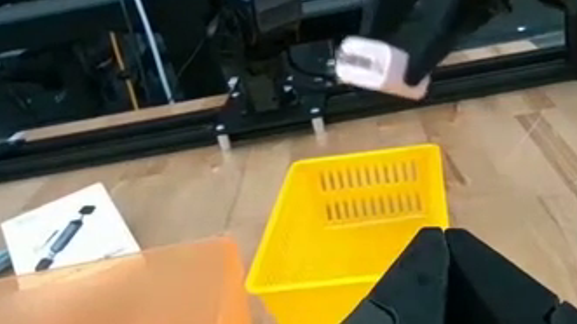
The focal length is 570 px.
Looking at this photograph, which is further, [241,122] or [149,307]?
[241,122]

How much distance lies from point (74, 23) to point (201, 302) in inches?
29.33

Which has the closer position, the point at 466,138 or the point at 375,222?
the point at 375,222

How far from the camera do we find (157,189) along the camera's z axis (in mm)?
598

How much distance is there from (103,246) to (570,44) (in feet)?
1.684

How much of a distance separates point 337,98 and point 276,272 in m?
0.339

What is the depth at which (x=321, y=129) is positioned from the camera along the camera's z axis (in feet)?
2.060

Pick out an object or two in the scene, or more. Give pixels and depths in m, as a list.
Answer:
- pink block [366,61]: 0.340 m

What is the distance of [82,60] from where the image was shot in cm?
230.2

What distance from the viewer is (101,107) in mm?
2386

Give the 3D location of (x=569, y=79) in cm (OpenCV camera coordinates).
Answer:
(32.0, -9.5, 60.3)

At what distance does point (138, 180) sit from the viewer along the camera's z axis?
62.8 cm

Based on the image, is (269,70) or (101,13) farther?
(101,13)

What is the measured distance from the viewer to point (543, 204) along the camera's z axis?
1.339ft

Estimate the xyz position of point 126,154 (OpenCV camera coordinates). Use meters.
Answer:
(-0.182, -0.009, 0.687)

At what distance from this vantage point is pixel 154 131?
709 millimetres

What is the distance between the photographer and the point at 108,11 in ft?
3.134

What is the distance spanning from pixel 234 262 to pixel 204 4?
0.691 meters
